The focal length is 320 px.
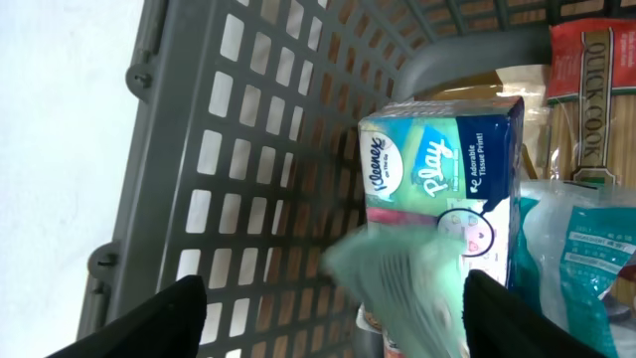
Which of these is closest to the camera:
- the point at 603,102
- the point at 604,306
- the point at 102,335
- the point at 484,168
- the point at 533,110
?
the point at 102,335

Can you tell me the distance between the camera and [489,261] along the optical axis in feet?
0.516

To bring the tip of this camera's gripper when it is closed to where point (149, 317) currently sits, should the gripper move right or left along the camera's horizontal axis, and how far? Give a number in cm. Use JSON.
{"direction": "left", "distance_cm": 3.6}

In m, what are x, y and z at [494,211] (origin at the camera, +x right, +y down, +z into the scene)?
(0.081, 0.015, 0.150)

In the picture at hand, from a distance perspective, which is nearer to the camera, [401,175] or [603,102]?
[401,175]

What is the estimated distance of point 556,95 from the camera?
237 mm

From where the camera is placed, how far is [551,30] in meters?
0.247

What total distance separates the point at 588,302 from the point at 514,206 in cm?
5.9

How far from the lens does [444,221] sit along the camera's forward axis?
162mm

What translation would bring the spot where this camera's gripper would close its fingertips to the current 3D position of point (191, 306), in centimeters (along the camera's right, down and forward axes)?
(-3.4, 0.1, -0.8)

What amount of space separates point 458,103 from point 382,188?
60mm

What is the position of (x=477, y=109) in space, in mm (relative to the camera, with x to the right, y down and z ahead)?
(74, -33, 152)

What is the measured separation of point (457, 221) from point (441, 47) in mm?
214

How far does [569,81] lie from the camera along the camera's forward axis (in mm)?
231

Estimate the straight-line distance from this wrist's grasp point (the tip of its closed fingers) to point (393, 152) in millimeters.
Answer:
94

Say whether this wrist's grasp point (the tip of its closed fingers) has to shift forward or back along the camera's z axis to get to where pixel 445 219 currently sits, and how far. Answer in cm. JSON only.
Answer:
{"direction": "forward", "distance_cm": 6.6}

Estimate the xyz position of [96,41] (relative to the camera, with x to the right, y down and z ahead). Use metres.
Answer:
(-0.180, -0.112, 0.258)

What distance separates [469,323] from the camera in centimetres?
8.6

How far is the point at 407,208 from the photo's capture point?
170mm

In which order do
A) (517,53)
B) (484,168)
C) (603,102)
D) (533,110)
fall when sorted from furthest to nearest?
(517,53), (533,110), (603,102), (484,168)

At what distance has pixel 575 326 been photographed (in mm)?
163

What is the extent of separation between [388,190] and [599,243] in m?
0.109

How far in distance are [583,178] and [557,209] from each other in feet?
0.176

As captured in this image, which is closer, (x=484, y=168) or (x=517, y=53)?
(x=484, y=168)

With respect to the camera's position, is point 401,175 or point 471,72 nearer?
point 401,175

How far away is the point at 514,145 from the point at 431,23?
17.8 centimetres

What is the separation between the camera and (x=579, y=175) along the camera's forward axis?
0.710 feet
